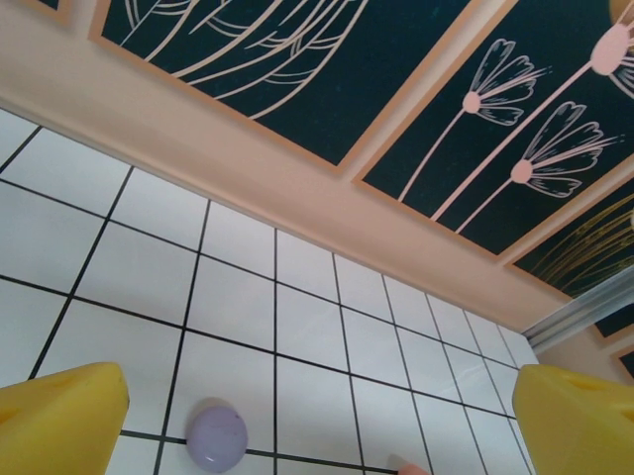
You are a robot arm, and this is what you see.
### In this image, how far are the gripper's fingertips from the lilac rounded case @ (x=218, y=437) (centimetres)?
25.5

